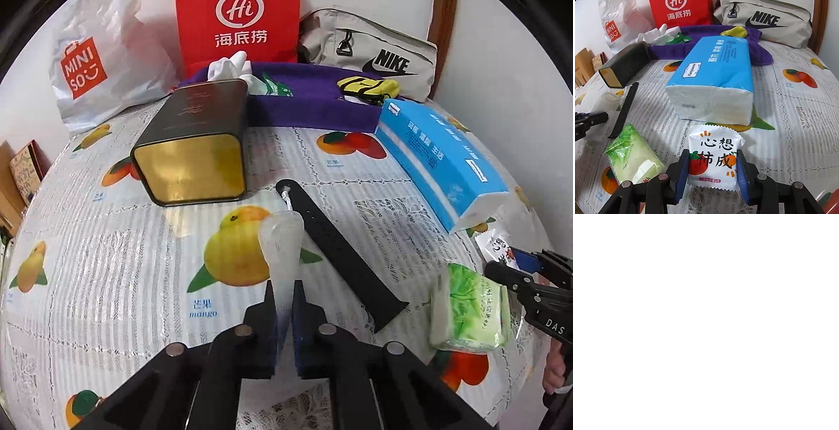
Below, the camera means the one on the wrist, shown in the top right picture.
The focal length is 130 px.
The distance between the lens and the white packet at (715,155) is 10.7 centimetres.
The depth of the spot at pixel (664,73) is 24.7 centimetres.
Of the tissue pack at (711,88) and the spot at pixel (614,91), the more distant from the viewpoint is the spot at pixel (614,91).
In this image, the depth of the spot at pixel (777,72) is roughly 21.2 centimetres.
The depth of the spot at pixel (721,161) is 10.2 centimetres.
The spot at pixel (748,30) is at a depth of 32.4 centimetres.
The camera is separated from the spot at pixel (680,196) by 6.6 centimetres.
